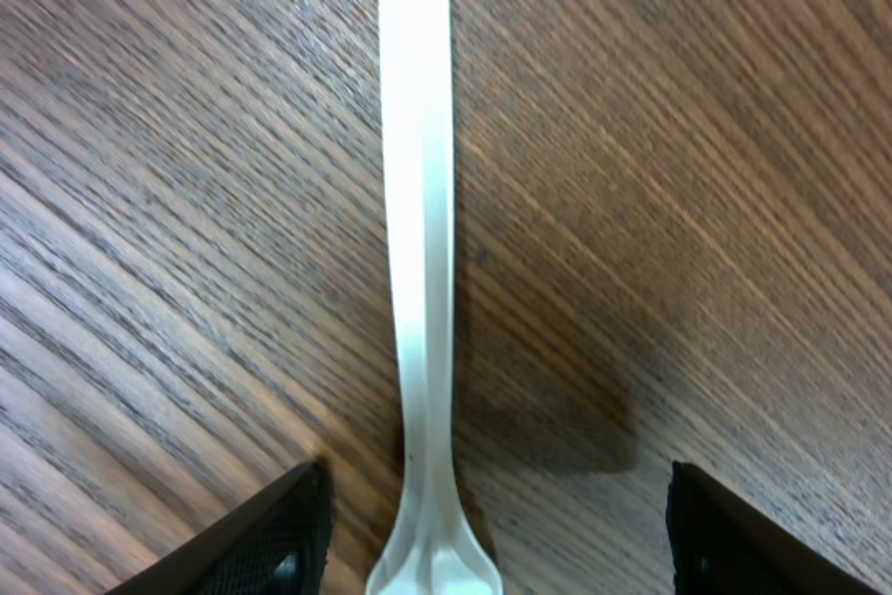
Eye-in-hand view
<question>Does reaching the white handle at (x=422, y=248) mean moving the hand left or right? Return JSON.</question>
<answer>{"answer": "left"}</answer>
<question>fingertips to the white handle at (x=422, y=248), forward component along the gripper's pointing direction only, in mm? Return JSON.</question>
<answer>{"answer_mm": 15}</answer>
<question>how far up or down should you move the gripper, in its own frame, to line up on the white handle at (x=422, y=248), in mm? Return JSON. Count up as positive.</question>
<answer>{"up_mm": 40}</answer>
